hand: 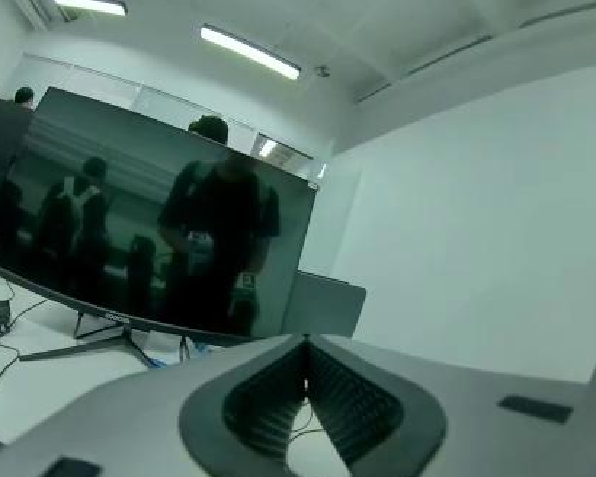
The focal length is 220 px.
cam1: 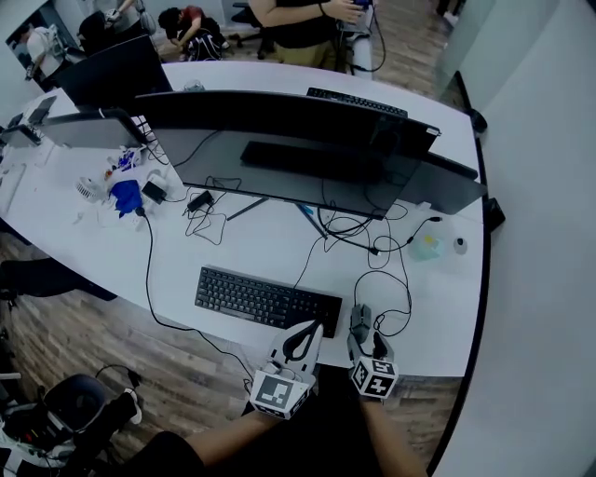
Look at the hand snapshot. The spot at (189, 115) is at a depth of 2.3 metres.
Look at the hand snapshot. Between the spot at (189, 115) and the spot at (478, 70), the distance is 3.1 metres.
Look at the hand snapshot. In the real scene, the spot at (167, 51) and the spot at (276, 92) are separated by 1.6 metres, point to point.
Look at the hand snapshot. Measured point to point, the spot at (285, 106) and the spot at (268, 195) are 2.9 metres apart.
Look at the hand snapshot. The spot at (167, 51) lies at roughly 2.0 metres from the camera.
